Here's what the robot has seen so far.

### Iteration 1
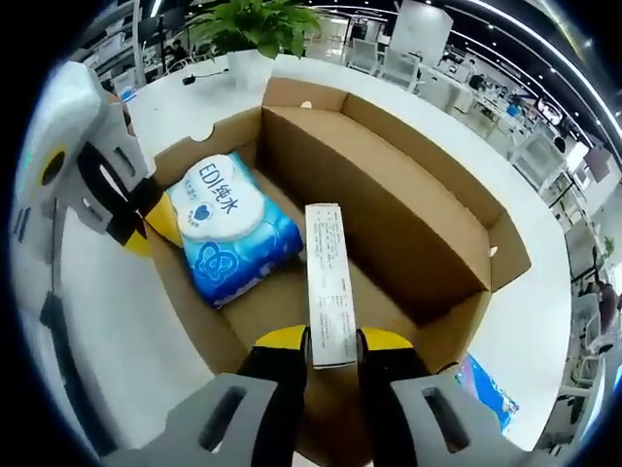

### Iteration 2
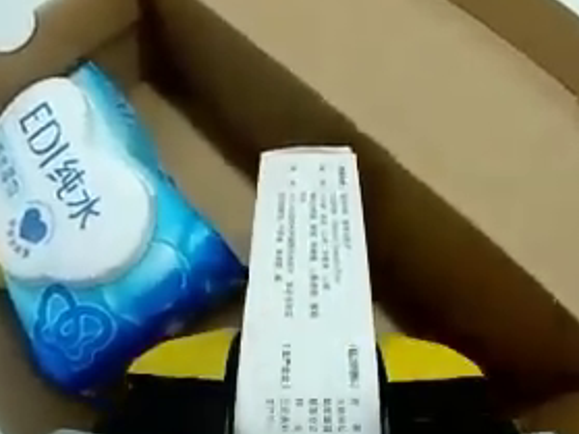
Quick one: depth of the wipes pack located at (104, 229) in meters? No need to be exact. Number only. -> 0.16
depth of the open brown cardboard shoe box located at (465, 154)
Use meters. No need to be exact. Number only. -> 0.15
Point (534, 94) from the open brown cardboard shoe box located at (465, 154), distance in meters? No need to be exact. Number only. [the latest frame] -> 0.08
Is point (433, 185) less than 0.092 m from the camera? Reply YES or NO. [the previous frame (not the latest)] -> NO.
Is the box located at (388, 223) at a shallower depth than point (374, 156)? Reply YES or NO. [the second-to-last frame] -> YES.
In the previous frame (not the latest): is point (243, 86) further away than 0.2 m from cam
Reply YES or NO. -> YES.
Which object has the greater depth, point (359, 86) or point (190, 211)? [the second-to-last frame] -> point (359, 86)
